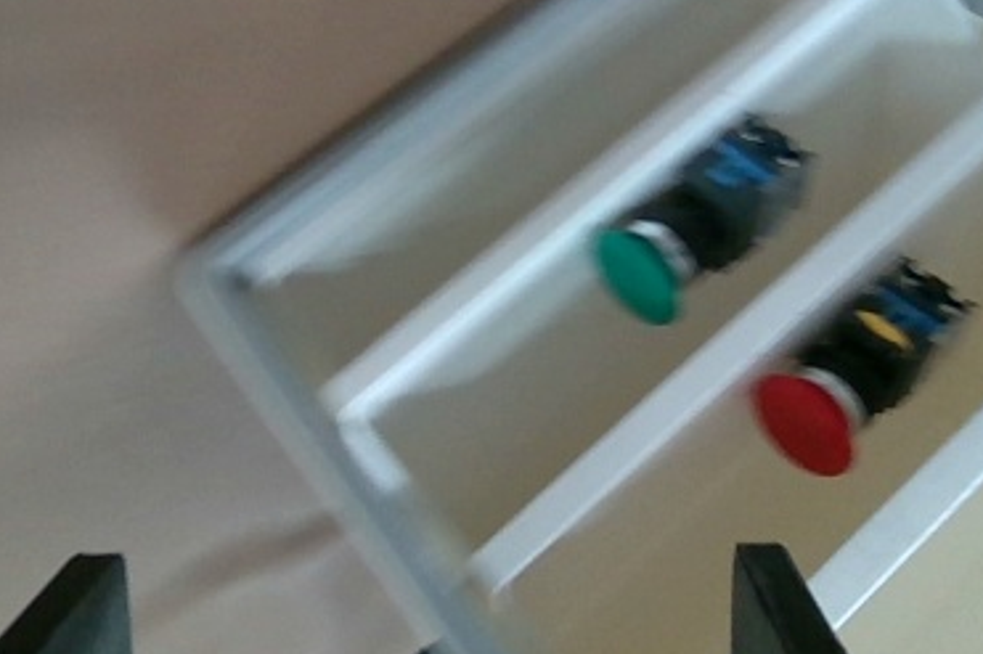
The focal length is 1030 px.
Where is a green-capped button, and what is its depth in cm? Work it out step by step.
Position in the image: (637, 271)
Opposite edges: (599, 234), (678, 313)
Span in pixels = √((678 − 599)² + (313 − 234)²) = 112 px
Real span ≈ 3.7 cm
Distance from the camera = focal length × real span ÷ span in pixels = 1030 × 3.7 ÷ 112 = 34.0 cm
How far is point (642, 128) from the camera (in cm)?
33.5
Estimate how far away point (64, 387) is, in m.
0.373
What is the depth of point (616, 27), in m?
0.385
